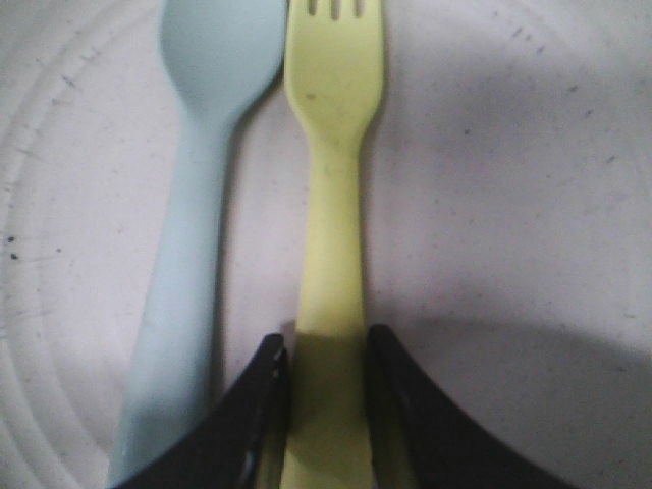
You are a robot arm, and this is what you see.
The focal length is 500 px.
The surface at (441,300) closer than 280 mm to the lens? Write 1 for yes and 0 for no. Answer: 1
Can you tell how far the surface at (225,277) is from the camera (mm)? Digits only. Answer: 132
Range to the surface at (396,449) (mm)? Digits only. Answer: 69
Depth to the surface at (351,430), please. In mm, please. Digits only. Answer: 75
Work out how far the surface at (599,355) is from the camera's viewpoint. In mm, please. Digits only. Answer: 128
What's the straight distance from the surface at (396,449) over to the surface at (351,430) (mm)? Digits only. Answer: 8
How far away does the surface at (156,228) sit from the point where this was shot (mm)? Digits only. Answer: 137
what is distance between the surface at (225,277) and the surface at (441,300)
In mm, please. Digits only. Answer: 57
